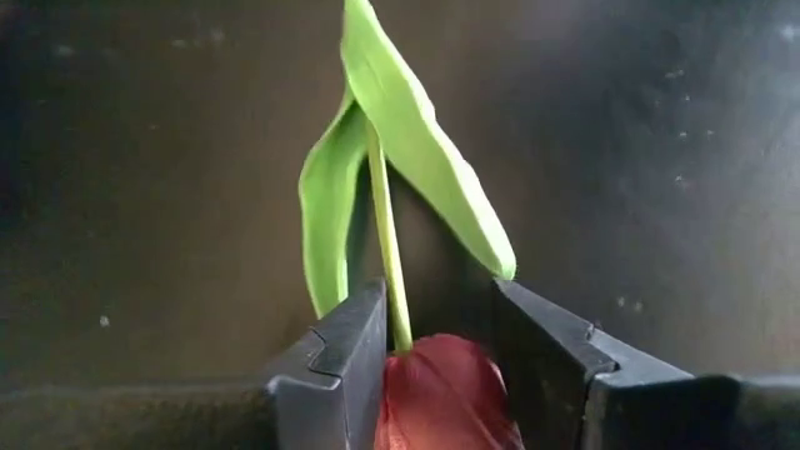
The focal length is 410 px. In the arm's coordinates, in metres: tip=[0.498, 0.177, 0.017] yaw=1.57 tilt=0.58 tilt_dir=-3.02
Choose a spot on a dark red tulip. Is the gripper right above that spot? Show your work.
Dark red tulip: pixel (445, 401)
Going straight down, the gripper lands at: (447, 295)
Offset right in the image ≈ -0.001 m
Offset up in the image ≈ -0.023 m
Image right, in the arm's axes = (cos(yaw), sin(yaw)) = (cos(1.57), sin(1.57)) = (0.001, 1.000)
Image up, in the arm's axes = (-sin(yaw), cos(yaw)) = (-1.000, 0.001)
Move = offset right × image right + offset up × image up = -0.001 × (0.001, 1.000) + (-0.023) × (-1.000, 0.001) = (0.023, -0.001) m
Goal = tip + move = (0.498, 0.177) + (0.023, -0.001) = (0.521, 0.176) m
Length of the move = √(0.023² + (-0.001)²) = 0.023 m
Lined up (within 0.02 m)? 0.023 ≥ 0.02, so no
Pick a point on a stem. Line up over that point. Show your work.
Stem: pixel (384, 219)
Going straight down, the gripper lands at: (447, 295)
Offset right in the image ≈ -0.017 m
Offset up in the image ≈ 0.019 m
Image right, in the arm's axes = (cos(yaw), sin(yaw)) = (cos(1.57), sin(1.57)) = (0.001, 1.000)
Image up, in the arm's axes = (-sin(yaw), cos(yaw)) = (-1.000, 0.001)
Move = offset right × image right + offset up × image up = -0.017 × (0.001, 1.000) + 0.019 × (-1.000, 0.001) = (-0.019, -0.017) m
Goal = tip + move = (0.498, 0.177) + (-0.019, -0.017) = (0.479, 0.160) m
Length of the move = √((-0.019)² + (-0.017)²) = 0.025 m
Lined up before the move (within 0.02 m)? 0.025 ≥ 0.02, so no
